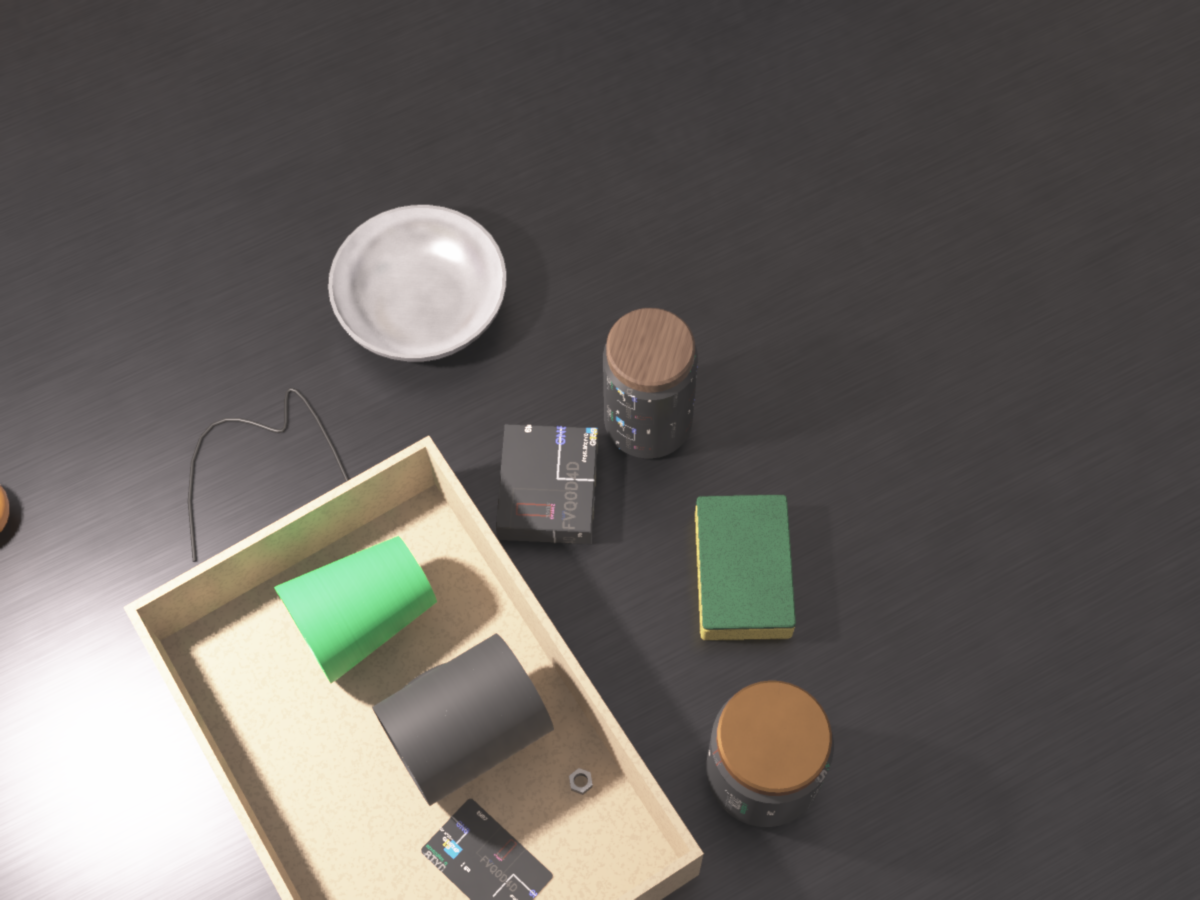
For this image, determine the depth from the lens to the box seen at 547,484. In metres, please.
From the viewpoint of this photo, the box seen at 547,484 is 1.32 m away.

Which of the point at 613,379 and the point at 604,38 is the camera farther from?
Looking at the point at 613,379 and the point at 604,38, the one further back is the point at 604,38.

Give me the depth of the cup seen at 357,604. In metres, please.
Relative to the camera, the cup seen at 357,604 sits at a depth of 1.22 m.

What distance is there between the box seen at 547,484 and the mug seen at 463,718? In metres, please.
distance from the box seen at 547,484 to the mug seen at 463,718 is roughly 0.23 m

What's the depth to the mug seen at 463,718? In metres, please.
Measured from the camera, the mug seen at 463,718 is 1.17 m away.

